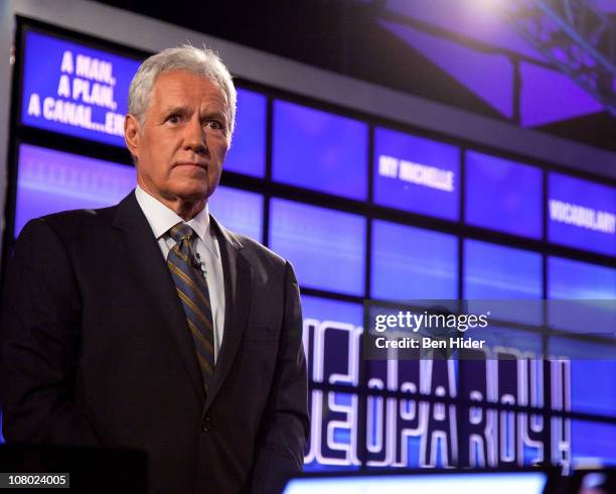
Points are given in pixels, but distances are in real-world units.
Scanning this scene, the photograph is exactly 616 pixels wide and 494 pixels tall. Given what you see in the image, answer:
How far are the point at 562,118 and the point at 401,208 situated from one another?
7.40 feet

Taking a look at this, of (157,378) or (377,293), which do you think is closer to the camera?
(157,378)

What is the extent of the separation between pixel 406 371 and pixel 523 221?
158 cm

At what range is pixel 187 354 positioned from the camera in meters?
1.75

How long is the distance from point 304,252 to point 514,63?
2636 mm

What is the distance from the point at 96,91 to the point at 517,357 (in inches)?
128

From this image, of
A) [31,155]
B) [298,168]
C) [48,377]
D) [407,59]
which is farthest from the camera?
[407,59]

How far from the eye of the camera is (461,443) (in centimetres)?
656

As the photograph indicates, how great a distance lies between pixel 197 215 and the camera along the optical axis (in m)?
1.94

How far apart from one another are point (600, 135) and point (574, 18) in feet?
7.29

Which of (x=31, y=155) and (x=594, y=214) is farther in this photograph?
(x=594, y=214)

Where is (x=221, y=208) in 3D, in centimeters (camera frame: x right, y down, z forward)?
(-49, -22, 579)

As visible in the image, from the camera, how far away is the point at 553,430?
276 inches

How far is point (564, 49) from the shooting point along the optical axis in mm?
6266

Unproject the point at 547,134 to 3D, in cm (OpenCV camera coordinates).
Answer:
(175, -82, 752)

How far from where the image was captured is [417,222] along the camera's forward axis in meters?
6.66

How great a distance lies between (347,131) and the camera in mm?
6465

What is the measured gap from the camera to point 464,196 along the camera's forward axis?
6961 mm

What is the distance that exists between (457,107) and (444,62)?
19.2 inches

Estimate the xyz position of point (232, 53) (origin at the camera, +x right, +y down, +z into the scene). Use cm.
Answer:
(-44, -112, 598)

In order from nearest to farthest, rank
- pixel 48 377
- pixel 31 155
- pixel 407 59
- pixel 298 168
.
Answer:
pixel 48 377
pixel 31 155
pixel 298 168
pixel 407 59

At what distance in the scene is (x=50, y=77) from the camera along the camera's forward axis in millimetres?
5215
